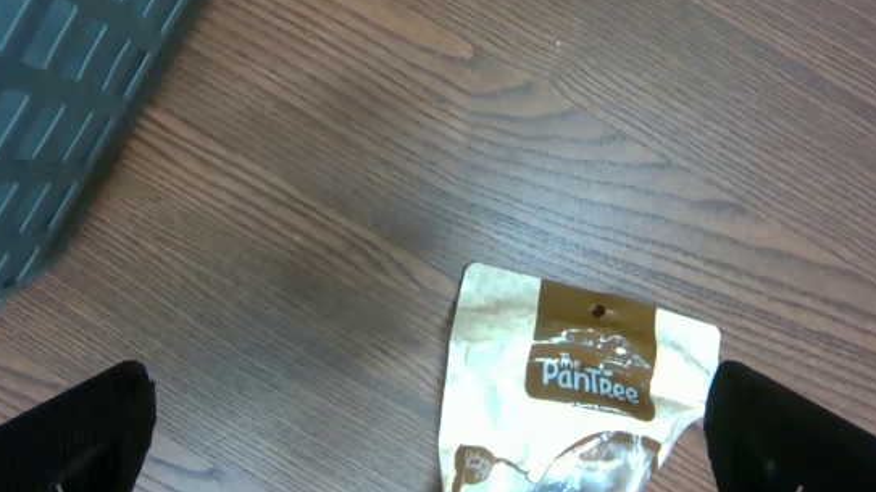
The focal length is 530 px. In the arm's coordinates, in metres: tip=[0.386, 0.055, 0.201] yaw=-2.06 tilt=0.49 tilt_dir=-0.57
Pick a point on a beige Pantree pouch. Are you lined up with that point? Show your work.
Beige Pantree pouch: pixel (583, 366)
Going straight down, the gripper lands at: (403, 276)
Error right in the image ≈ 0.097 m
Error up in the image ≈ -0.047 m
Image right, in the arm's axes = (cos(yaw), sin(yaw)) = (cos(-2.06), sin(-2.06)) = (-0.470, -0.883)
Image up, in the arm's axes = (-sin(yaw), cos(yaw)) = (0.883, -0.470)
Move = error right × image right + error up × image up = 0.097 × (-0.470, -0.883) + (-0.047) × (0.883, -0.470) = (-0.087, -0.064) m
Target = tip + move = (0.386, 0.055) + (-0.087, -0.064) = (0.299, -0.009) m
Distance to move = √((-0.087)² + (-0.064)²) = 0.108 m
Lined up (within 0.02 m)? 0.108 ≥ 0.02, so no
